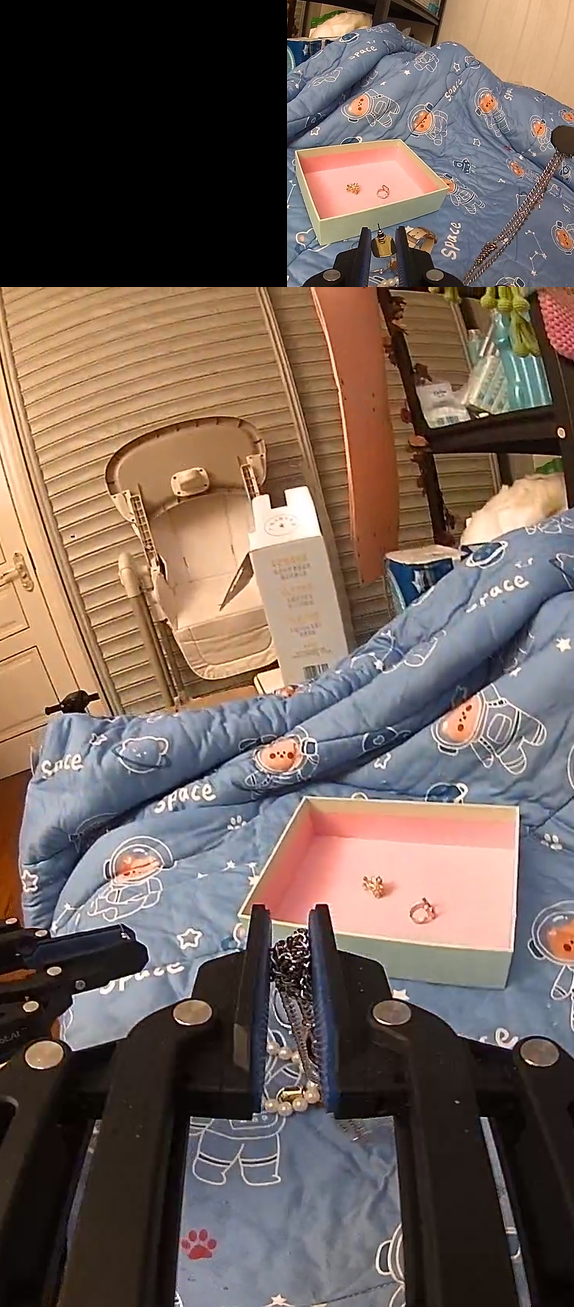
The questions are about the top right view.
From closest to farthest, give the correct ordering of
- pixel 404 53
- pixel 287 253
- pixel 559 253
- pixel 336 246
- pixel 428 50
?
pixel 287 253 < pixel 336 246 < pixel 559 253 < pixel 428 50 < pixel 404 53

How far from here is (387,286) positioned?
0.674 feet

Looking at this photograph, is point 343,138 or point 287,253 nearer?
point 287,253

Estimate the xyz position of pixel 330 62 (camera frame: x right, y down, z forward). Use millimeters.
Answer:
(-230, -205, 476)

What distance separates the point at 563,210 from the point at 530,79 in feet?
3.60

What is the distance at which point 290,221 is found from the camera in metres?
0.23

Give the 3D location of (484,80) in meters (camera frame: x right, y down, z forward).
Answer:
(0.149, -0.171, 0.568)

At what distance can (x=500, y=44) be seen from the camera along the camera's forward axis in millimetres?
1300

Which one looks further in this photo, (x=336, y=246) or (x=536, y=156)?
(x=536, y=156)

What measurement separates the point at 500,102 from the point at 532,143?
15.2cm

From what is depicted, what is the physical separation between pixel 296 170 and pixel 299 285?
0.19 metres

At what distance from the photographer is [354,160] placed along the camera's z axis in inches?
14.92

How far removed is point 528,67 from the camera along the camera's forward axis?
4.250ft

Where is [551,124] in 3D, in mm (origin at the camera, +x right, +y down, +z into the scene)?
(387, -72, 625)

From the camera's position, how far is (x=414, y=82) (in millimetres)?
468

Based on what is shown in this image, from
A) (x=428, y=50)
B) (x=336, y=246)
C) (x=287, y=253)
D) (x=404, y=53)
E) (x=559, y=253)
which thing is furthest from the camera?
(x=404, y=53)

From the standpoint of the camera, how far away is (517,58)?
4.268 ft

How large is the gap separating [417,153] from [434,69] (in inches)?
7.91

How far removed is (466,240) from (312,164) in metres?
0.28

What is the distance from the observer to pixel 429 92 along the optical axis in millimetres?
496

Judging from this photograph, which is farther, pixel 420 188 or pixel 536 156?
pixel 536 156

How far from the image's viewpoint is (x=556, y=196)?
1.803 feet

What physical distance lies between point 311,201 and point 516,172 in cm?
50.7
